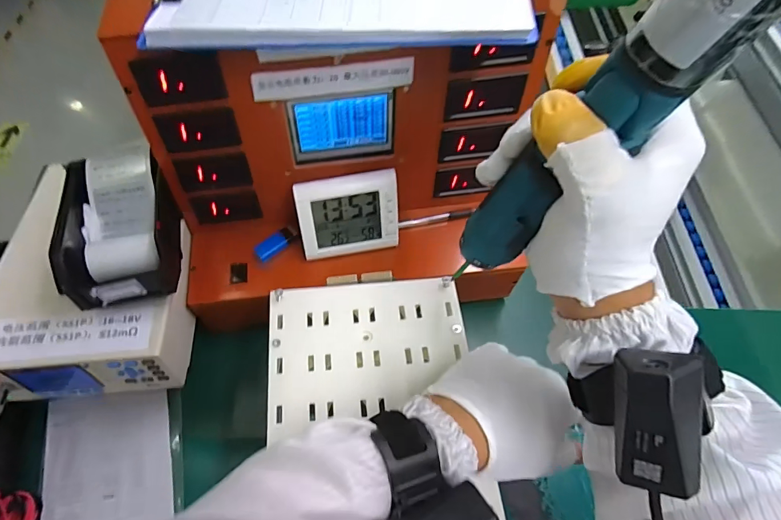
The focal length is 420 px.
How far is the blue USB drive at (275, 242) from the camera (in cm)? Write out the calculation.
Edges: (255, 258), (293, 231)
True size: about 5.6 cm
Apparent size = sqrt((293 - 255)^2 + (258 - 231)^2) = 47 px
Depth = focal length * true size / apparent size = 420 * 5.6 / 47 = 50.0 cm
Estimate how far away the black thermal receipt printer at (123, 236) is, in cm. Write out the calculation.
Edges: (121, 151), (121, 302)
True size: about 16.5 cm
Apparent size = 302 - 151 = 151 px
Depth = focal length * true size / apparent size = 420 * 16.5 / 151 = 45.9 cm
